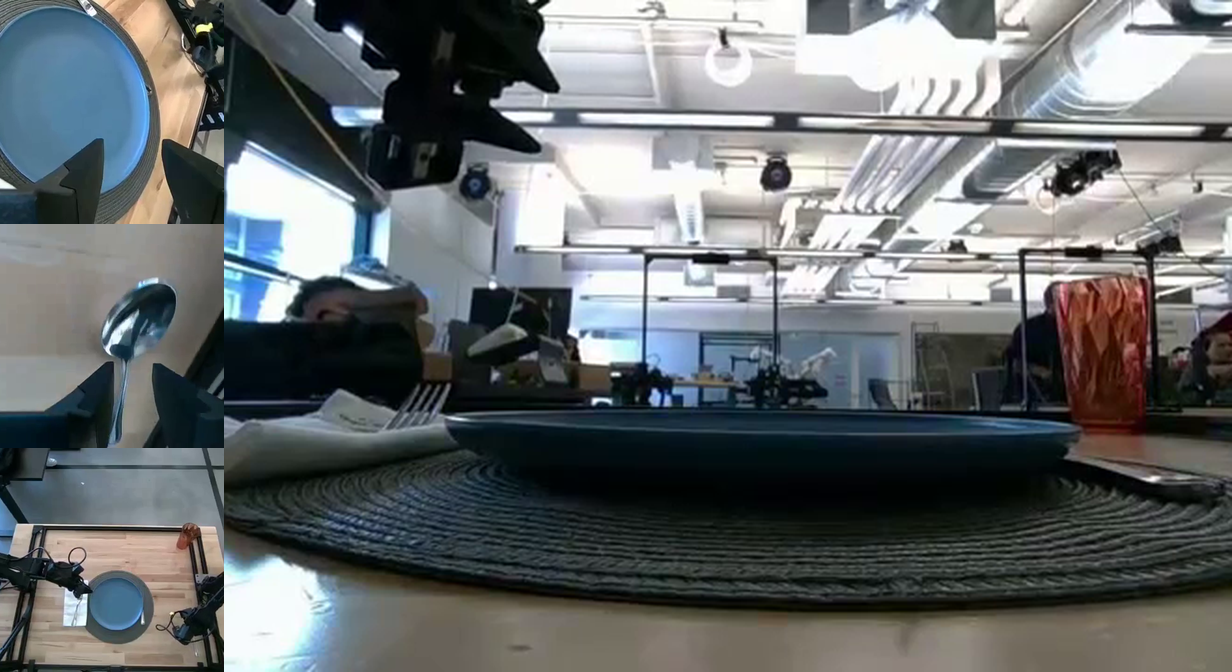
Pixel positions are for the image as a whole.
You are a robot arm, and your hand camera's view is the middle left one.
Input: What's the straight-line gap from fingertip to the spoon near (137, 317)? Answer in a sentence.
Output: The distance from the fingertips to the spoon near (137, 317) is 2.9 centimetres.
